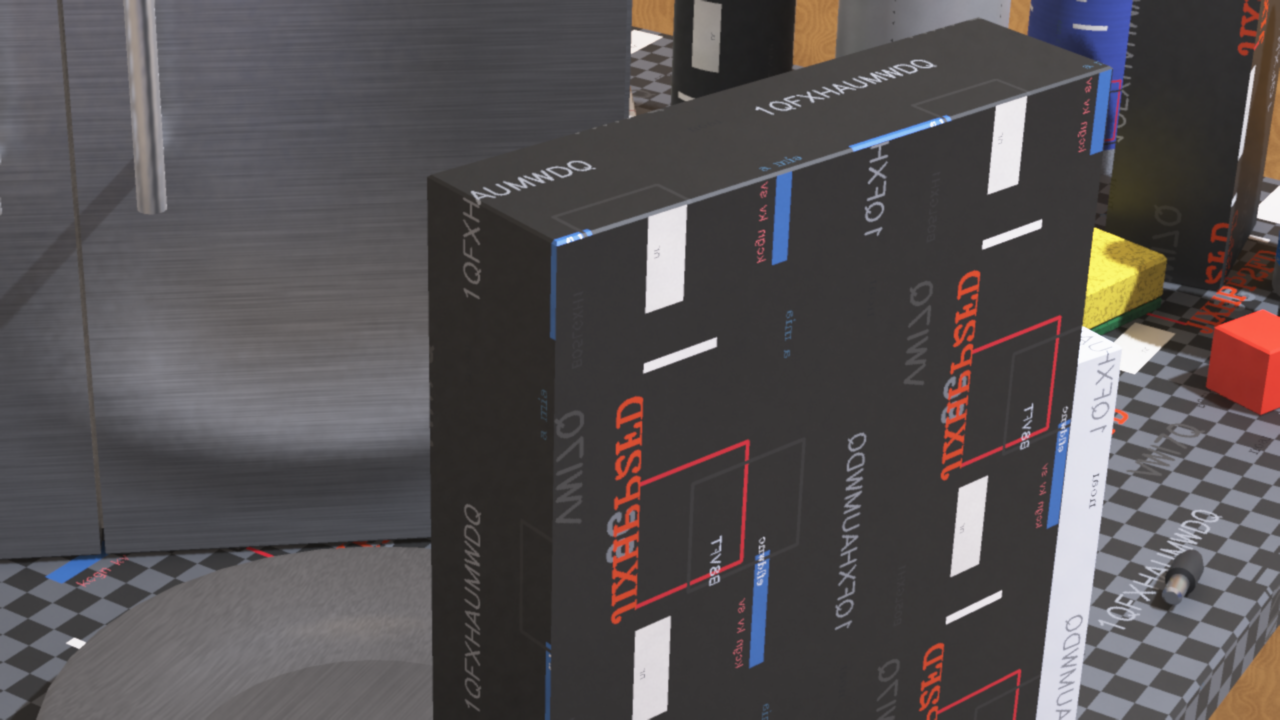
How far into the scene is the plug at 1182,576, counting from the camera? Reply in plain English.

104.3cm.

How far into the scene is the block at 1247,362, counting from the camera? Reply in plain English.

118.8cm.

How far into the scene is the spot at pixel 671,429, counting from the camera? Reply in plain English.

70.0cm.

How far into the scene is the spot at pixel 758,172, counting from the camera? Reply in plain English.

68.9cm.

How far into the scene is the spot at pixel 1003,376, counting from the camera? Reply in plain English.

79.2cm.

